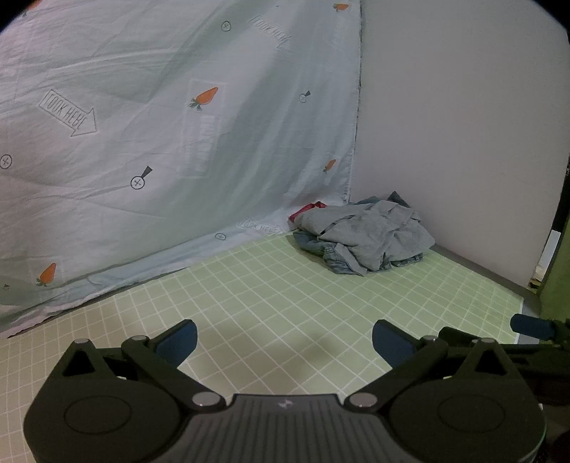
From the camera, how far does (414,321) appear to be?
0.446 metres

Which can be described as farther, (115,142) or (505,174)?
(505,174)

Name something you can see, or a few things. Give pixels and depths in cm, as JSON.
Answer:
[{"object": "pale carrot-printed sheet", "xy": [160, 142], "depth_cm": 46.1}, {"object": "green grid-lined mat", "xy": [285, 303], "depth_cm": 49.3}, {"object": "grey garment", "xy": [371, 235], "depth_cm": 64.4}]

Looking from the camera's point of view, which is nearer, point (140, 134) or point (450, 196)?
point (140, 134)

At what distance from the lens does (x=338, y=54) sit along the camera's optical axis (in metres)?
0.567

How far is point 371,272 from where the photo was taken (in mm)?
588

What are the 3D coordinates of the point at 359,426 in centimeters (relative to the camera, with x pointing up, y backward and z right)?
(-3.8, -5.0, 1.7)

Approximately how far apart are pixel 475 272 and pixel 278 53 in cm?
73.4

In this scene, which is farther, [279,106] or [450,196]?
[450,196]

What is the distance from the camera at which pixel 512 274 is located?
0.556 meters

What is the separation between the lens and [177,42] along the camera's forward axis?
0.367 m

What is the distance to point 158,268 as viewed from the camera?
0.567 m

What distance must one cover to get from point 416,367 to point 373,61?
0.976 metres

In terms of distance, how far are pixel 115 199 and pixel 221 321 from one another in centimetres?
32.8

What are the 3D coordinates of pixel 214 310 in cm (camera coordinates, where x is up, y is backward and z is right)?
(-9.2, -47.2, -12.9)

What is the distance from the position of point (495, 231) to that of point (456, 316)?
340mm

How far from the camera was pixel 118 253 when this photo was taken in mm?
509

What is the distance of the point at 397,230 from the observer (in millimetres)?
669
